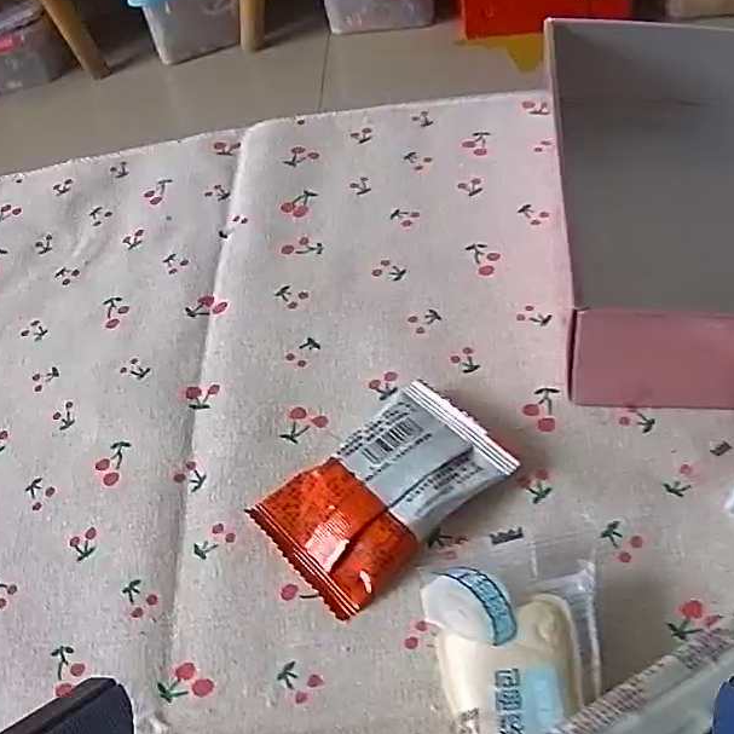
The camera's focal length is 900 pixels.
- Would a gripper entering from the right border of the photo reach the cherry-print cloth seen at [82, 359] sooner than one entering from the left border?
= no
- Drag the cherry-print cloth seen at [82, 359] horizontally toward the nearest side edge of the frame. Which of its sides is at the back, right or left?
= right
